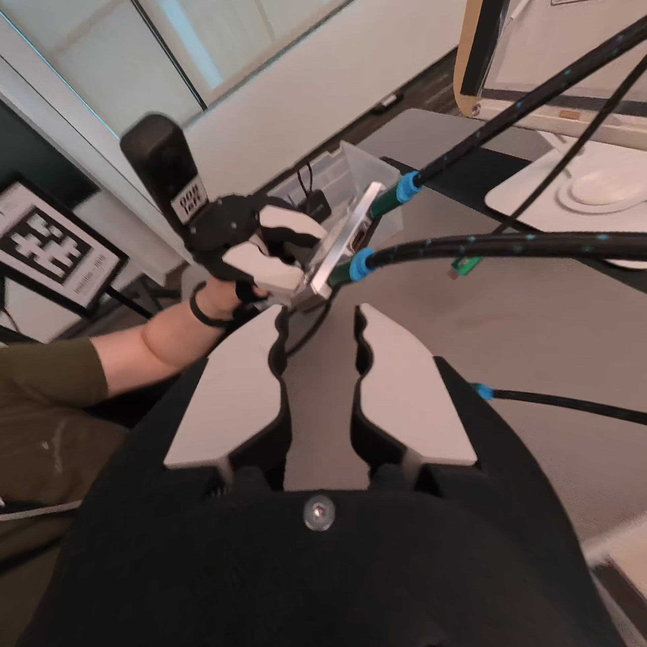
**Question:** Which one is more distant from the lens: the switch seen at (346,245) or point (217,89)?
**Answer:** point (217,89)

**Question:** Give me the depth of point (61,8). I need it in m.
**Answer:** 1.73

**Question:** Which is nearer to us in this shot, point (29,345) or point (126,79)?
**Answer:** point (29,345)

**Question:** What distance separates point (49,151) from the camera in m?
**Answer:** 1.02

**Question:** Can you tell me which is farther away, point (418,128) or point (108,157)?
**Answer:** point (108,157)

